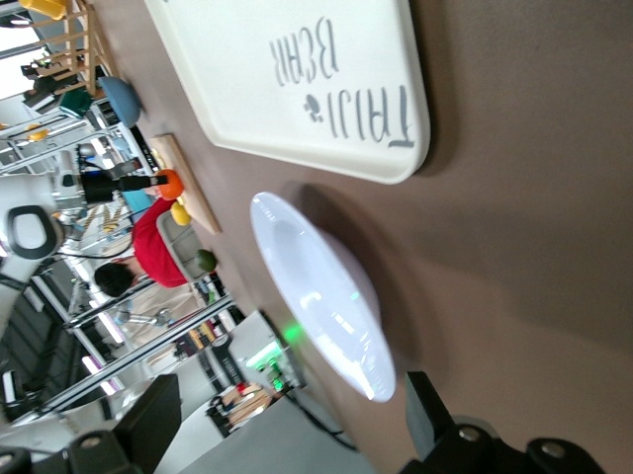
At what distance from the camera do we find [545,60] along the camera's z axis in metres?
0.122

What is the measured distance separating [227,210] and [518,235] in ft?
1.914

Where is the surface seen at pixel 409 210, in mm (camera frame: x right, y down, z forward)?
(53, -16, 224)

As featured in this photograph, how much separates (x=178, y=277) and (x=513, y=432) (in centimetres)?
210.2

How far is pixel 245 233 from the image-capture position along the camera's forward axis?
2.151 feet

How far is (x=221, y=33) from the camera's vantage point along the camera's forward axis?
316mm

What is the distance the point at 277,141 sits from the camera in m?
0.331

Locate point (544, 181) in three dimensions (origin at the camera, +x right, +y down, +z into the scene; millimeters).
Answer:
(85, -22, 143)

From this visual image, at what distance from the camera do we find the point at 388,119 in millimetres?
196

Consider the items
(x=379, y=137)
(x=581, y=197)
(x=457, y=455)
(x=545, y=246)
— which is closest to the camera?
(x=457, y=455)

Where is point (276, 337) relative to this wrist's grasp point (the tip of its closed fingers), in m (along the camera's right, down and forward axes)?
(-0.089, 0.174, 0.740)

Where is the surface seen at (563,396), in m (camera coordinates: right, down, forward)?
(0.123, 0.080, 0.191)

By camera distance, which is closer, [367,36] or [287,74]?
[367,36]

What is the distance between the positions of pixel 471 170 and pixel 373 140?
0.064 meters

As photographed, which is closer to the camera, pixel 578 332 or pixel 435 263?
pixel 578 332

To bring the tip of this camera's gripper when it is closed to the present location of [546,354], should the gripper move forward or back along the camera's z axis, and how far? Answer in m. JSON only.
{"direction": "forward", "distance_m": 0.022}

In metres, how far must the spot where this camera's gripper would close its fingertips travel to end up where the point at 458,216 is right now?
0.111

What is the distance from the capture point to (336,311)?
401mm

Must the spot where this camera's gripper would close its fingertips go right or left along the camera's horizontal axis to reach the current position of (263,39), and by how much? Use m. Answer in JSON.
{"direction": "left", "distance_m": 0.027}

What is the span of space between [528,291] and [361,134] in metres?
0.121

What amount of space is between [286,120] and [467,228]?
6.64 inches

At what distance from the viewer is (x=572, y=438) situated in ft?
0.658

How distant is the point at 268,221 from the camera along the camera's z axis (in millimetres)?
374

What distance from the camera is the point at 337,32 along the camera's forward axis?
19.4cm

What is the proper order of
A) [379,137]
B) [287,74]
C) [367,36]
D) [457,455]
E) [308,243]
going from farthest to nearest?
[308,243] > [287,74] > [379,137] > [367,36] > [457,455]

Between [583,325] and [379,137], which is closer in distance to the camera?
[583,325]
